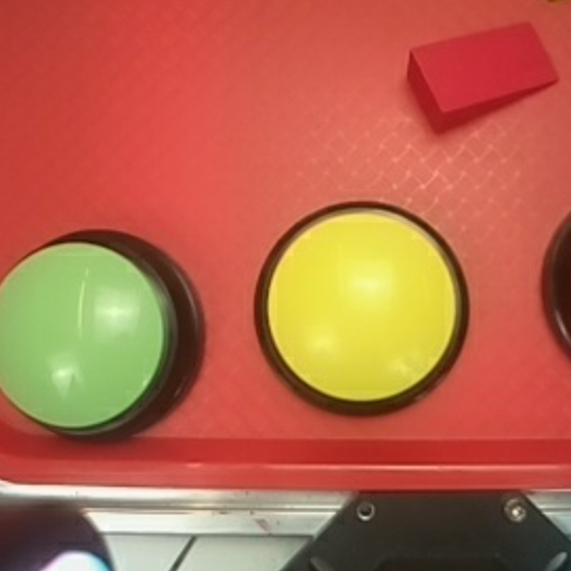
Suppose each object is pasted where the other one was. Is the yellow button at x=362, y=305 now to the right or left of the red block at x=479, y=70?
right
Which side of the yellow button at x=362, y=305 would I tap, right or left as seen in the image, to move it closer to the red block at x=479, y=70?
left
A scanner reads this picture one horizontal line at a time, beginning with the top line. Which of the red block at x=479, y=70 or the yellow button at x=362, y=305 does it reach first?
the red block
